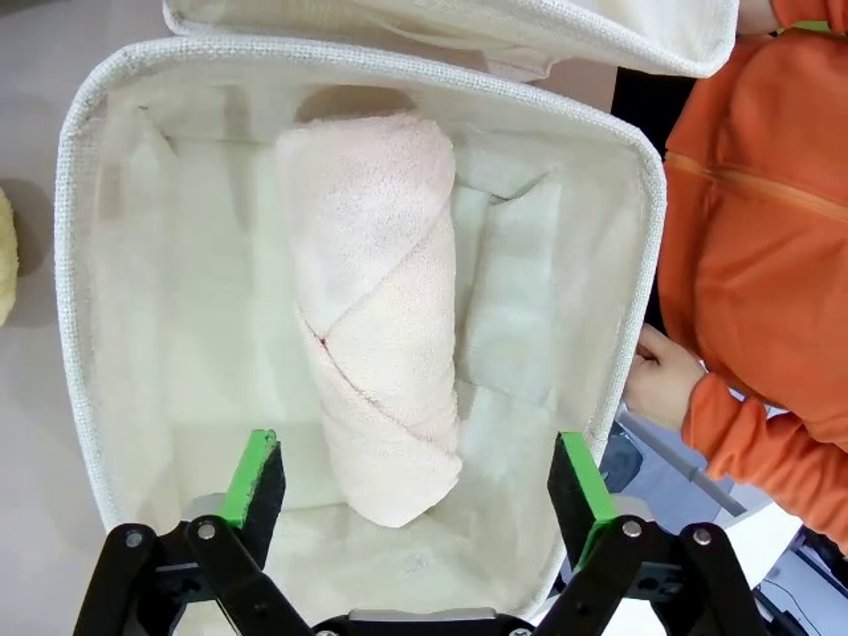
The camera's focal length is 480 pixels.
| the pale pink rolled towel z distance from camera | 8 inches. |
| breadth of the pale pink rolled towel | 3 inches. |
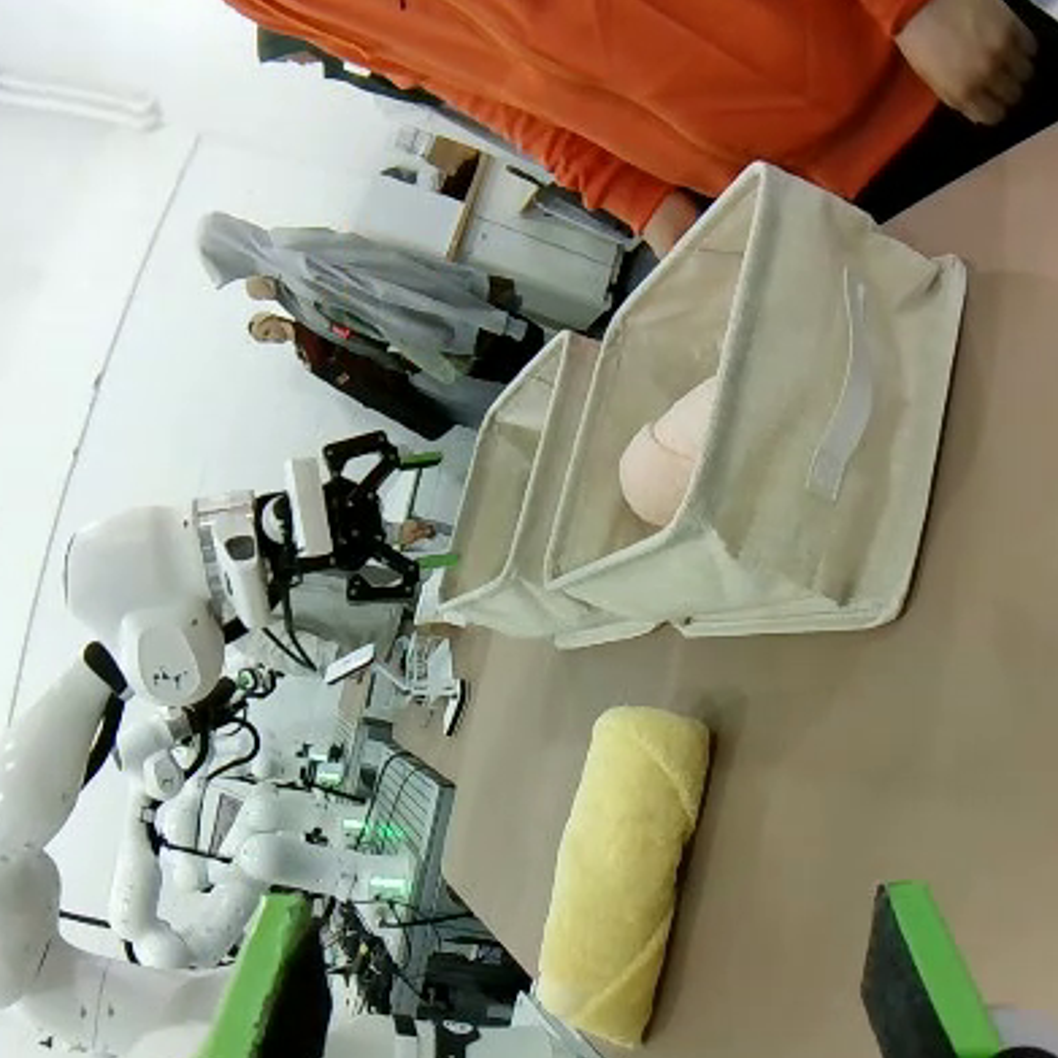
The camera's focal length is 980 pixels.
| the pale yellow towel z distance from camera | 24 inches. |
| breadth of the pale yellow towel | 3 inches. |
